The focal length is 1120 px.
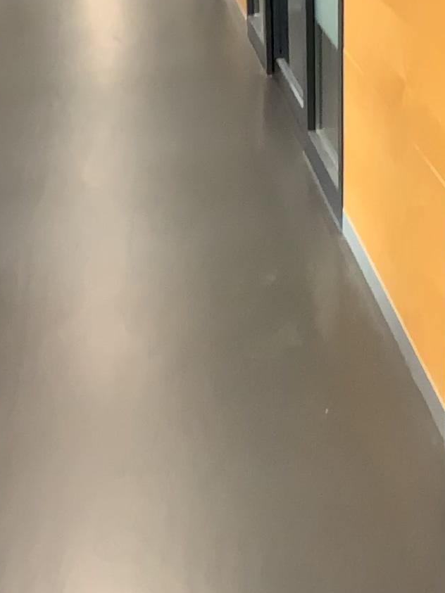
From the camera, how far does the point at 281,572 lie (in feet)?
7.00

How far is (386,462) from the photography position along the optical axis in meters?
2.39

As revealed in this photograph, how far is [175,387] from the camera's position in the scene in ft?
8.73

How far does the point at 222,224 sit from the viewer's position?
3.41m

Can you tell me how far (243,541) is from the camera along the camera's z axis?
221 cm

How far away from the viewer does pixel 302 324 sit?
2.88m

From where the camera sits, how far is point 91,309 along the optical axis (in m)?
3.00

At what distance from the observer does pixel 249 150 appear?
392cm

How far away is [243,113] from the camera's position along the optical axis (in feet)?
13.9
